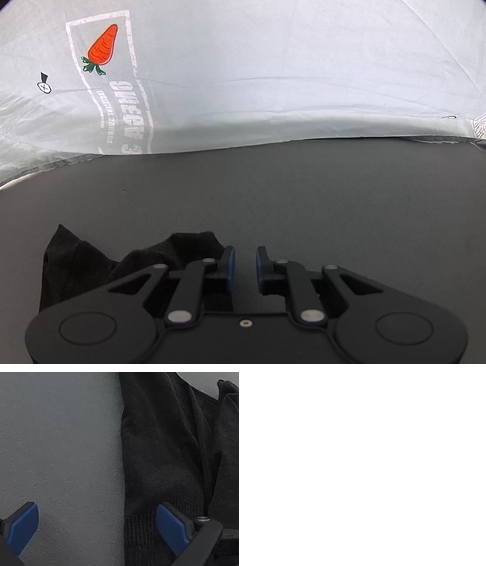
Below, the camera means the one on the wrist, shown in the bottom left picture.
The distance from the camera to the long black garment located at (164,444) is 0.226 m.
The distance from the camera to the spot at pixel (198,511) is 0.209 m.
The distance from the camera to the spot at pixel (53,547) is 0.164 m.
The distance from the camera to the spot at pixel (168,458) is 0.221 m.
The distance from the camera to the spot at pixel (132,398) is 0.227 m.
